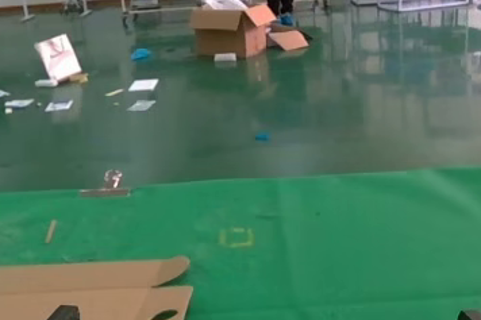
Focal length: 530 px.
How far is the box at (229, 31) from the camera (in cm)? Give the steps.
Actual size ≈ 62.4 cm
Endpoints: (195, 32), (265, 30)
Size in the image = √((265 − 195)² + (32 − 30)²) = 70 px
Distance = focal length × actual size / size in the image = 530 × 62.4 / 70 = 472.5 cm
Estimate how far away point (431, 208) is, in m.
0.664
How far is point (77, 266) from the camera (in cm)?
59.4
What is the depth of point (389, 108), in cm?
332.4
